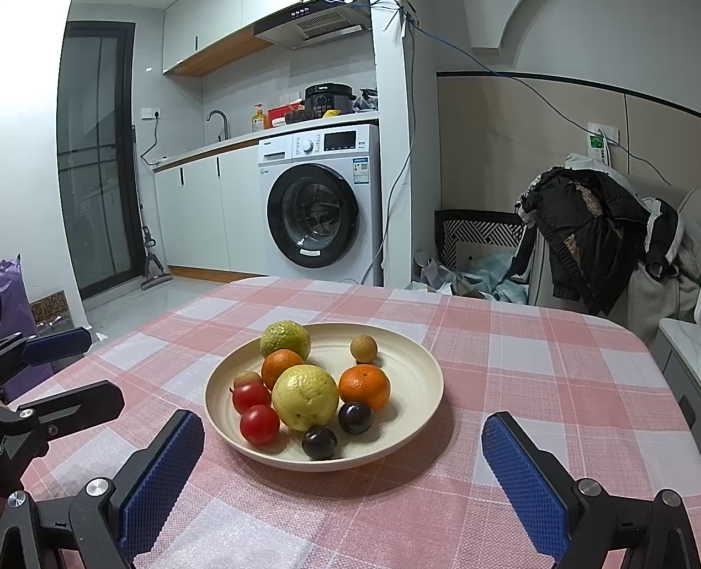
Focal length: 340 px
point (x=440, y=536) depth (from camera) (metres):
0.147
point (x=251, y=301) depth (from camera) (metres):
0.515
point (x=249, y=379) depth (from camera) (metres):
0.266
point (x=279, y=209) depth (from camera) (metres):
1.649
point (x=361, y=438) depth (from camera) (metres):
0.227
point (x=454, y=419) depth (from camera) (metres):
0.245
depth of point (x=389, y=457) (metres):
0.210
